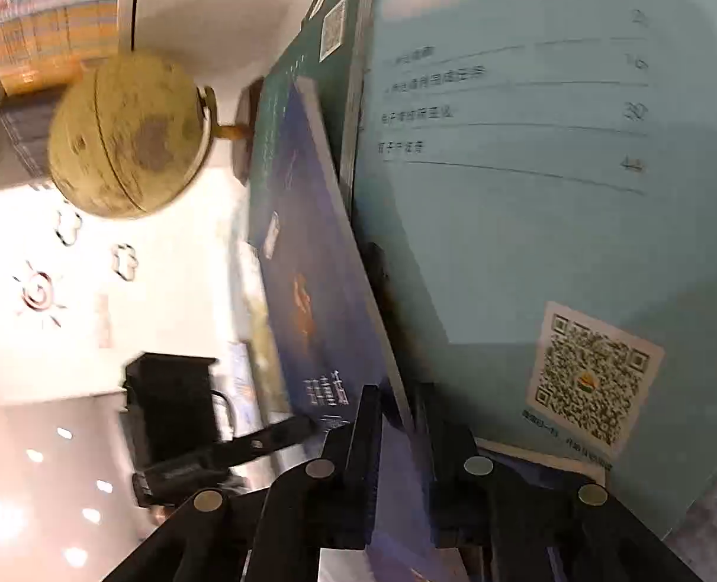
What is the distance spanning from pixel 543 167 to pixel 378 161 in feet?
0.259

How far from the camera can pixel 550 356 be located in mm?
82

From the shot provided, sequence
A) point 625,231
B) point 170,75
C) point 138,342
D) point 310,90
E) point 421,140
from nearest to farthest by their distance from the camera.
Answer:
point 625,231 → point 421,140 → point 310,90 → point 170,75 → point 138,342

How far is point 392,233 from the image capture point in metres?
0.141

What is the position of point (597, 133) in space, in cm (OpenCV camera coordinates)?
(5.2, -3.6, 6.3)

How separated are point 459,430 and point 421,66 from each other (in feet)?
0.404

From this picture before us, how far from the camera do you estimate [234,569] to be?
6.1 cm

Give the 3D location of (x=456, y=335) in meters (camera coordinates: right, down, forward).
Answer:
(0.031, 0.014, 0.114)

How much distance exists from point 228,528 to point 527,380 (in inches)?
3.33

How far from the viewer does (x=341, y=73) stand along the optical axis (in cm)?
15.9

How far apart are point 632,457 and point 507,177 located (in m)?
0.079

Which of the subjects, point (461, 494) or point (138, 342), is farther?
point (138, 342)

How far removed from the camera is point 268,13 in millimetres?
342

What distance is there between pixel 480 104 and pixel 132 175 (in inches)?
14.73

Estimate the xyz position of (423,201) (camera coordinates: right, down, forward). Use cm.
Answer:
(2.2, -3.1, 12.2)

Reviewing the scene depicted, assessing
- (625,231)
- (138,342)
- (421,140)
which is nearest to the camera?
(625,231)

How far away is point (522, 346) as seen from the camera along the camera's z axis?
0.090m

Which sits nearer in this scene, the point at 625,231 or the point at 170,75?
the point at 625,231

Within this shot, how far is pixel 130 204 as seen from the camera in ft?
1.155

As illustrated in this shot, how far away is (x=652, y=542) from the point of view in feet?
0.136

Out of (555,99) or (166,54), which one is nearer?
(555,99)

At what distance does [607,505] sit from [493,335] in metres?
0.058

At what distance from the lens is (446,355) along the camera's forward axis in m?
0.119
